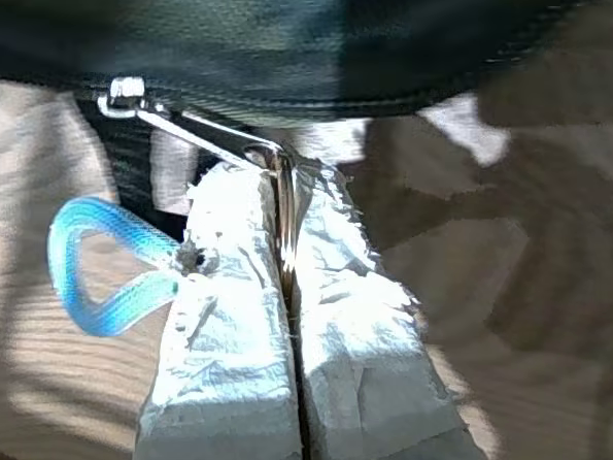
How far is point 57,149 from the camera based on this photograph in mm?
299

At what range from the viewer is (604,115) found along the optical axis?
263mm

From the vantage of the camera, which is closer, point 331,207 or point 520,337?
point 331,207

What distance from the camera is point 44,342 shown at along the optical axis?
1.075ft

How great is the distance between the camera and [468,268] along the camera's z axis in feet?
0.941

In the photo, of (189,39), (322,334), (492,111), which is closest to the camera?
(322,334)

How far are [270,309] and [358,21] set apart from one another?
5.0 cm

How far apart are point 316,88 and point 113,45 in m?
0.036

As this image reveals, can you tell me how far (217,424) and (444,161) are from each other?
0.215 meters

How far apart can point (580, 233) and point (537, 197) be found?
22mm

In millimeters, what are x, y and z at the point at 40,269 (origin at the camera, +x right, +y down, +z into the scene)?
(-132, 20, 317)

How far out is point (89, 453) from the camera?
0.341 meters

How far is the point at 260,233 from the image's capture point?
0.321 feet

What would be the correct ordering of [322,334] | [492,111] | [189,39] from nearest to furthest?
[322,334]
[189,39]
[492,111]

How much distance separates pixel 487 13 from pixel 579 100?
17.4 cm

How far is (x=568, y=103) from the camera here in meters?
0.264

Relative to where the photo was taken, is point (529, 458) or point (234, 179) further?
point (529, 458)

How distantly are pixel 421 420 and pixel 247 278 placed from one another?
2.9 cm

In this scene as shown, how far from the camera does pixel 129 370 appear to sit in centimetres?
32.4

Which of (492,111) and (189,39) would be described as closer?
(189,39)

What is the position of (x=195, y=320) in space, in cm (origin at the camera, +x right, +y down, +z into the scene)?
(-1.5, 1.2, 8.6)

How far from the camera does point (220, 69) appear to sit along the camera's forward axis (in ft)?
0.366

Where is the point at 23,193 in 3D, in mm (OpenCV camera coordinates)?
(-137, -18, 308)
